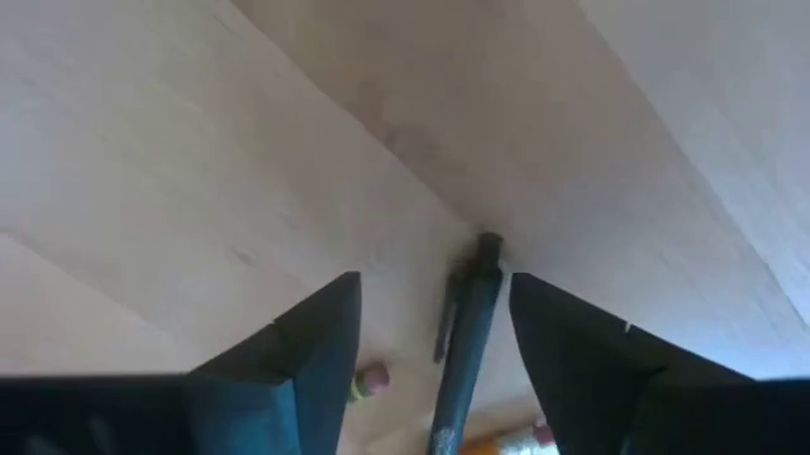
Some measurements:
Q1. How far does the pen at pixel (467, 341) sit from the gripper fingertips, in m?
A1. 0.015 m

